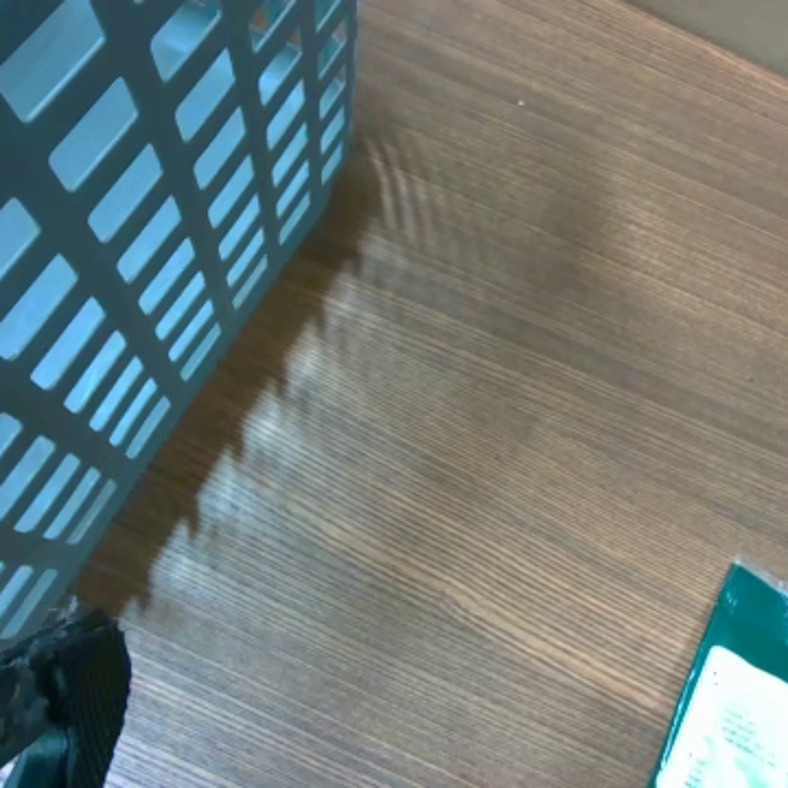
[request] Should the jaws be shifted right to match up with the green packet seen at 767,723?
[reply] Yes.
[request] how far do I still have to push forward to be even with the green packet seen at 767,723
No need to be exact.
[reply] About 14 cm.
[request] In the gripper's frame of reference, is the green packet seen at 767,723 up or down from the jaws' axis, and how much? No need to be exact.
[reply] Down: 19 cm.
